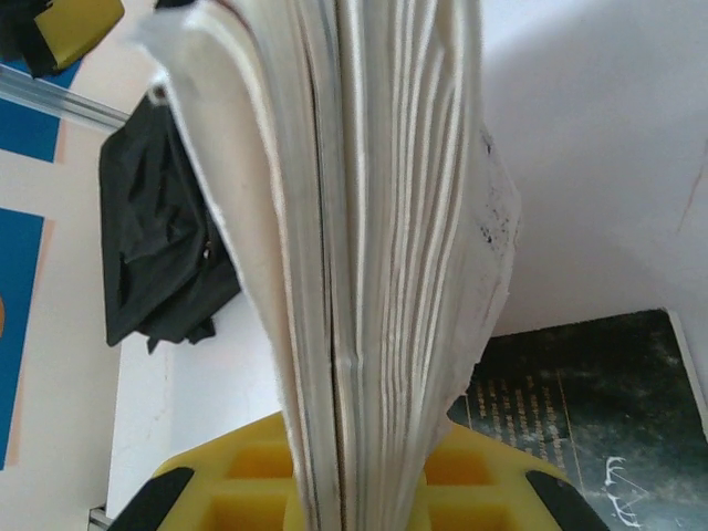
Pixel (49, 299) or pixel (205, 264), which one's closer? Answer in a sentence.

Pixel (205, 264) is closest.

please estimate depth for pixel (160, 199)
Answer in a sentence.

It's roughly 0.391 m from the lens.

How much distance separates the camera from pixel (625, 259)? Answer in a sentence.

Pixel (625, 259) sits about 0.210 m away.

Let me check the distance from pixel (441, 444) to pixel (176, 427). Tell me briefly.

~0.544 m

